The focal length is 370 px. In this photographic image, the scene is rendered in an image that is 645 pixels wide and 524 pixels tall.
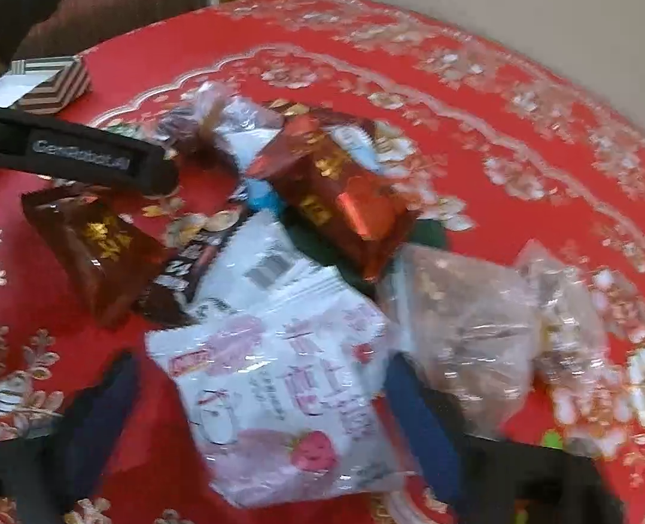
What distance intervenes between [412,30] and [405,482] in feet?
1.68

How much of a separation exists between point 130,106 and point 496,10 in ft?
1.76

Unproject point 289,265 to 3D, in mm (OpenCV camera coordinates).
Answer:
(-12, 1, 141)

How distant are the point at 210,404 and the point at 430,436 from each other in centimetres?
6.3

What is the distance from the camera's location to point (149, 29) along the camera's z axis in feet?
1.32

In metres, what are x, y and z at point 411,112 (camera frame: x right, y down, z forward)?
(0.074, -0.118, 0.272)

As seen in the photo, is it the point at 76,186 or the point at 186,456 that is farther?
the point at 76,186

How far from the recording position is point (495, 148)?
0.833ft

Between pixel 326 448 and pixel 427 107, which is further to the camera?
pixel 427 107

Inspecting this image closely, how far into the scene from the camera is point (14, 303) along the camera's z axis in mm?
140

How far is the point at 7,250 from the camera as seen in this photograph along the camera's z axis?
6.27 inches

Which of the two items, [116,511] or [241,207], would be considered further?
[241,207]

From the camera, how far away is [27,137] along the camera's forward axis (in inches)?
3.34

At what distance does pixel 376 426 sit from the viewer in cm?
10.5

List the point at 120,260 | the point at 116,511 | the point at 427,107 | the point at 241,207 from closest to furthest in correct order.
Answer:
1. the point at 116,511
2. the point at 120,260
3. the point at 241,207
4. the point at 427,107

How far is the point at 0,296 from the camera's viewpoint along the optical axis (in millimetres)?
141

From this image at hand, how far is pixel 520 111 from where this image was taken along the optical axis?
306 mm

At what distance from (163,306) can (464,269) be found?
0.12 metres

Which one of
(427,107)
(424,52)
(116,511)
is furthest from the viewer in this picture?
(424,52)

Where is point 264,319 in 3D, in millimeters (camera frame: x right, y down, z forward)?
(-18, 18, 113)

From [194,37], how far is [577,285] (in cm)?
44.6

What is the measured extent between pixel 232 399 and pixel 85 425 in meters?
0.04

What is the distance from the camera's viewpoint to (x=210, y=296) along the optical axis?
0.430 feet
